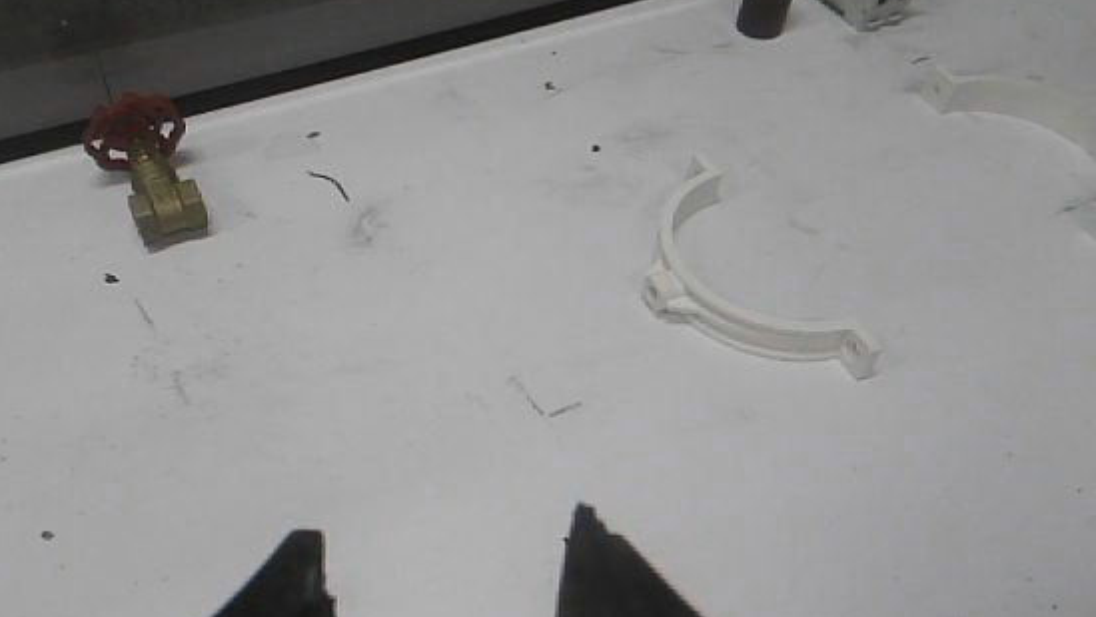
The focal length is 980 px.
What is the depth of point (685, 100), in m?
0.585
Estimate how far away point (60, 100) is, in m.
0.531
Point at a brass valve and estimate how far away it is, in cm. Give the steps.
Pixel: (130, 134)
Opposite edges: (123, 95), (161, 238)
Apparent size = √((161 - 123)² + (238 - 95)²) = 148 px
Physical size ≈ 7.3 cm
Distance from the camera = focal length · physical size / apparent size = 980 · 7.3 / 148 = 48.3 cm
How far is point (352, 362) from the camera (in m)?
0.449
